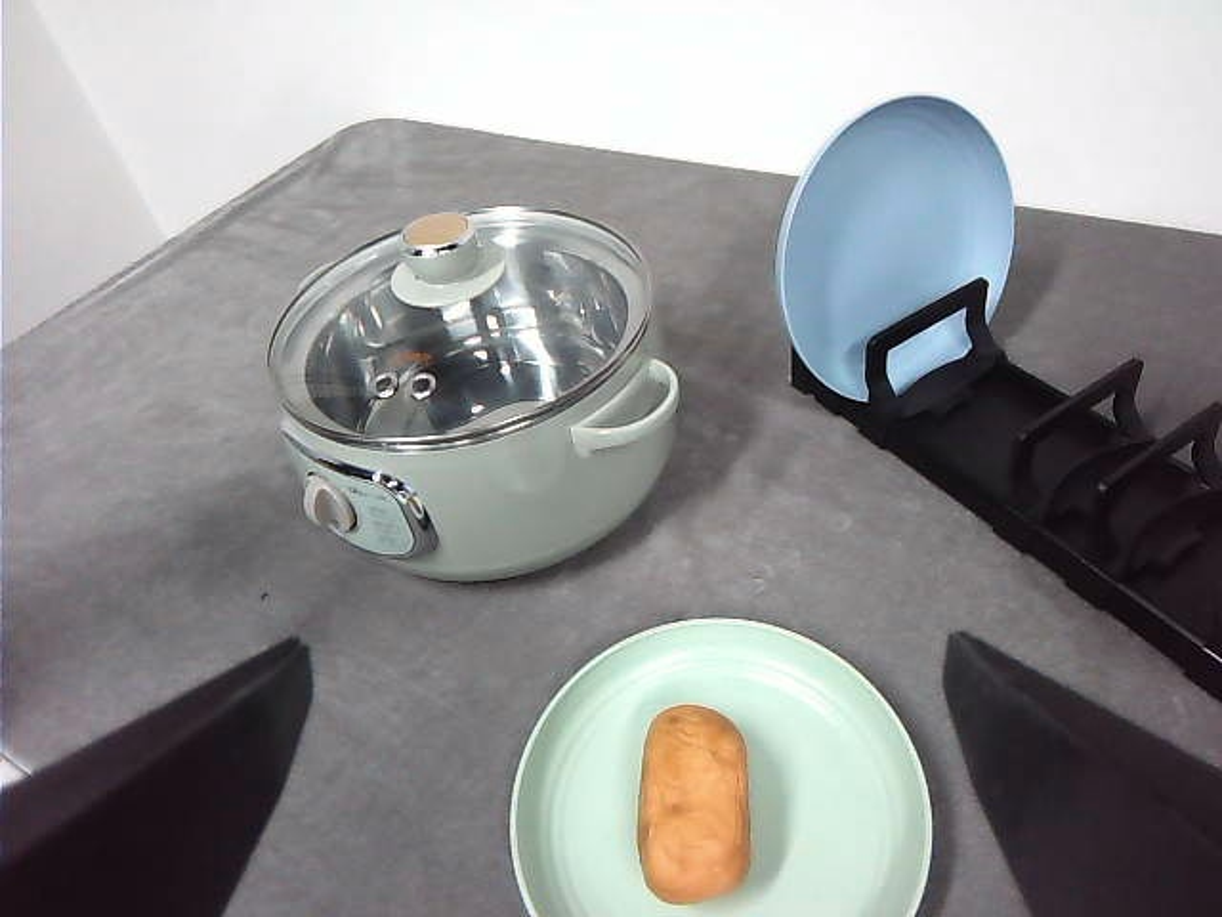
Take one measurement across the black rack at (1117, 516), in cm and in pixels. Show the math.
Real size ≈ 12.5 cm
Edge pixels: (1001, 534), (1128, 362)
Size in pixels = √((1128 − 1001)² + (534 − 362)²) = 214 px
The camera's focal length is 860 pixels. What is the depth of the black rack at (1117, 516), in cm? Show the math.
Depth = focal length × real size / size in pixels = 860 × 12.5 / 214 = 50.2 cm
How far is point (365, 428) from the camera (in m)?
0.53
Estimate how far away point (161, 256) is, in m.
0.93
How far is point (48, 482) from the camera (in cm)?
68.9
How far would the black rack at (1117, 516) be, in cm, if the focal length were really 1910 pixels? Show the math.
Depth = focal length × real size / size in pixels = 1910 × 12.5 / 214 = 111.6 cm
